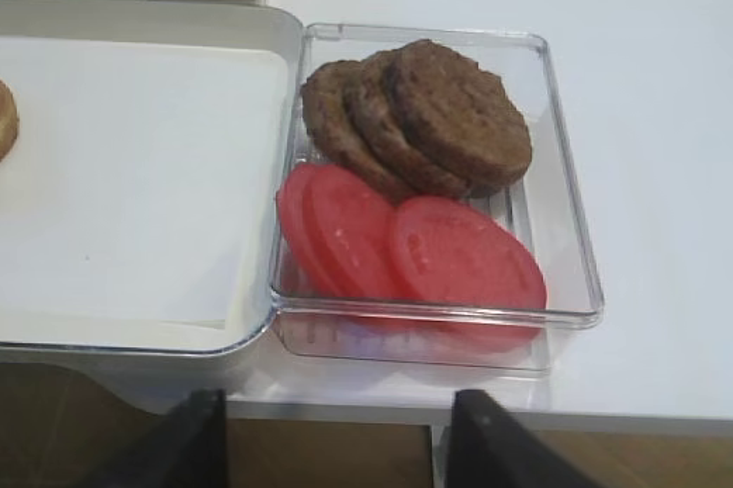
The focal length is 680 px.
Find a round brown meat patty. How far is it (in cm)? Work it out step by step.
Position in the image: (455, 111)
Endpoints: (386, 69), (531, 159)
Size in pixels = √((531 − 386)² + (159 − 69)²) = 171 px
Real size ≈ 8.7 cm
Depth = focal length × real size / size in pixels = 680 × 8.7 / 171 = 34.6 cm
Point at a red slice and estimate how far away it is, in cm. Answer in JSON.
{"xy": [291, 193], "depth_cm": 28.6}
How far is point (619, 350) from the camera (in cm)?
32.2
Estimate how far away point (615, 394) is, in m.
0.308
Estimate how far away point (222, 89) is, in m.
0.417
